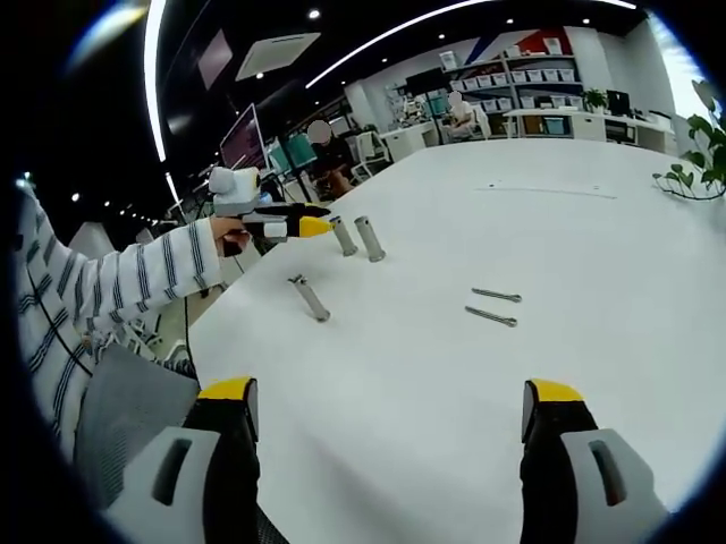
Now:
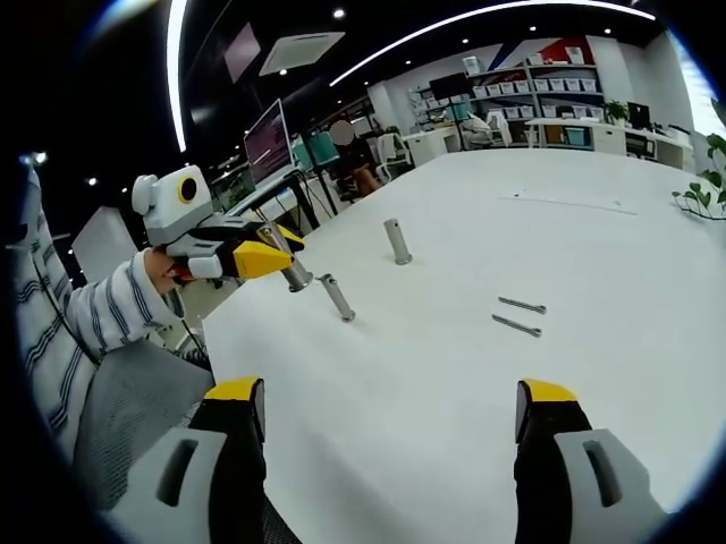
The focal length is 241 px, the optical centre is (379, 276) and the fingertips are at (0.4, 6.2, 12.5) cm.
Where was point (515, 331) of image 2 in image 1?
[489, 322]
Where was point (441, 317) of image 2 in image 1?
[414, 313]
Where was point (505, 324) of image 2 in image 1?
[479, 315]
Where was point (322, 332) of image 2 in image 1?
[298, 333]
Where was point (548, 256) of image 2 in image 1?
[524, 244]
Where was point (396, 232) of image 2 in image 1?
[367, 230]
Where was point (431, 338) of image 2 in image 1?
[404, 334]
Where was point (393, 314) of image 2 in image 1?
[366, 312]
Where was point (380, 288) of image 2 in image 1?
[353, 286]
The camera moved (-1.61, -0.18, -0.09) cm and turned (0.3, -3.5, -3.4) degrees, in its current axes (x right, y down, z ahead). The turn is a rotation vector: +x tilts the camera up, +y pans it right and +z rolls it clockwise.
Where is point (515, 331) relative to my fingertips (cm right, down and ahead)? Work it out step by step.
Match in image 1: (489, 322)
Lens distortion: too large to triangulate
Depth by eye: about 18.8 cm
Right of the camera: about 12.2 cm
Down from the camera: about 4.9 cm
Offset = (right, down, depth) - fingertips = (12.2, 4.9, 18.8) - (0.4, 6.2, 12.5) = (11.8, -1.3, 6.3) cm
Between the fingers? no
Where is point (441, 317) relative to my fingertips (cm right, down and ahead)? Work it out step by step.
Match in image 1: (414, 313)
Lens distortion: too large to triangulate
Depth by eye: about 23.6 cm
Right of the camera: about 6.4 cm
Down from the camera: about 4.2 cm
Offset = (right, down, depth) - fingertips = (6.4, 4.2, 23.6) - (0.4, 6.2, 12.5) = (6.0, -2.0, 11.1) cm
Between the fingers? no
